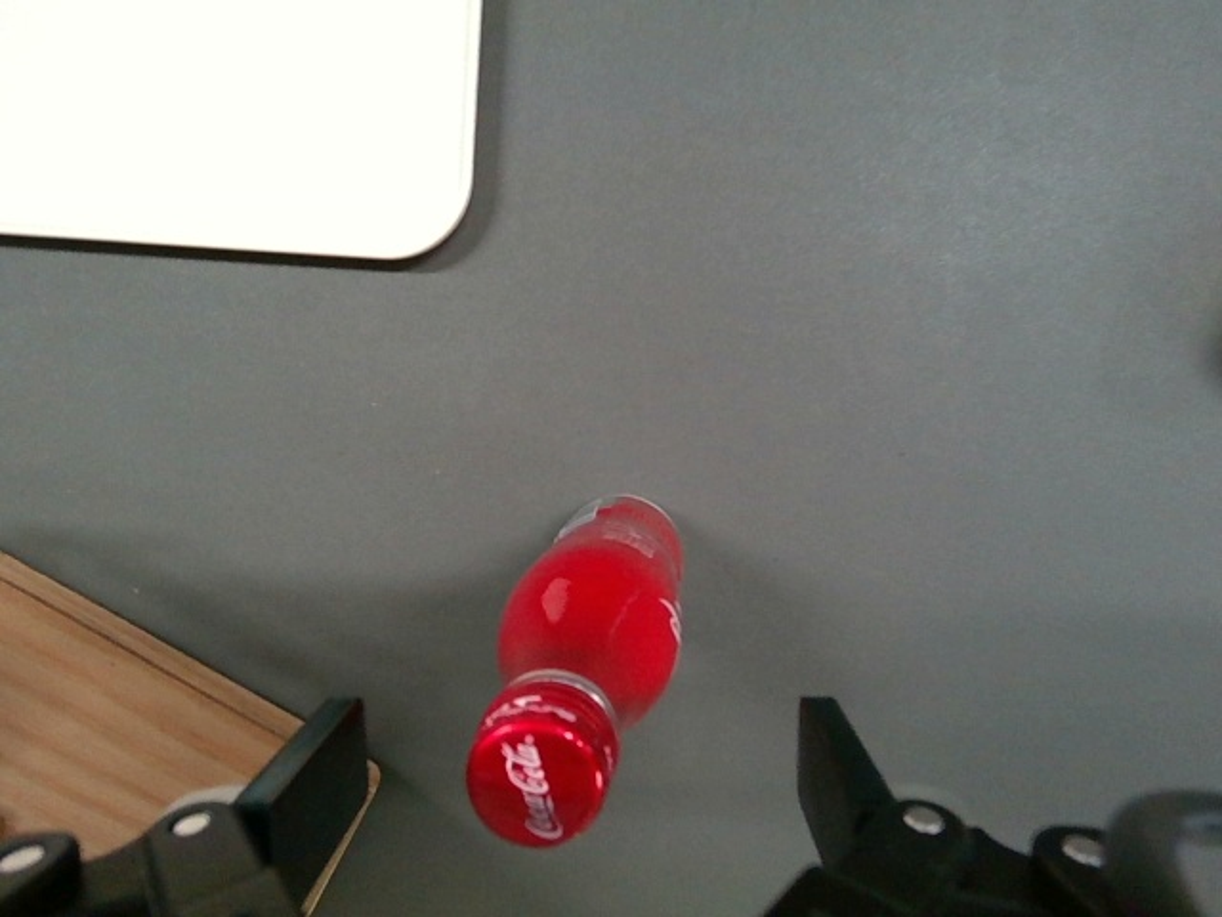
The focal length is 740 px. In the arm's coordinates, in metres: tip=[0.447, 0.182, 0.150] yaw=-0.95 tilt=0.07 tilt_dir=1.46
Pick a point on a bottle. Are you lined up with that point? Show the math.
Bottle: pixel (581, 648)
Where the gripper would land: (573, 712)
Error right in the image ≈ -0.001 m
Error up in the image ≈ 0.006 m
Image right, in the arm's axes = (cos(yaw), sin(yaw)) = (cos(-0.95), sin(-0.95)) = (0.582, -0.813)
Image up, in the arm's axes = (-sin(yaw), cos(yaw)) = (0.813, 0.582)
Move = error right · image right + error up · image up = -0.001 · (0.582, -0.813) + 0.006 · (0.813, 0.582) = (0.004, 0.004) m
Goal = tip + move = (0.447, 0.182) + (0.004, 0.004) = (0.451, 0.186) m
Distance to move = √(0.004² + 0.004²) = 0.006 m
Lined up (within 0.02 m)? 0.006 < 0.02, so yes
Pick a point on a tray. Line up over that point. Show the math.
Tray: pixel (247, 113)
Where the gripper would land: (573, 712)
Error right in the image ≈ -0.151 m
Error up in the image ≈ 0.190 m
Image right, in the arm's axes = (cos(yaw), sin(yaw)) = (cos(-0.95), sin(-0.95)) = (0.582, -0.813)
Image up, in the arm's axes = (-sin(yaw), cos(yaw)) = (0.813, 0.582)
Move = error right · image right + error up · image up = -0.151 · (0.582, -0.813) + 0.190 · (0.813, 0.582) = (0.067, 0.233) m
Goal = tip + move = (0.447, 0.182) + (0.067, 0.233) = (0.514, 0.415) m
Distance to move = √(0.067² + 0.233²) = 0.242 m
Already lined up (within 0.02 m)? 0.242 ≥ 0.02, so no
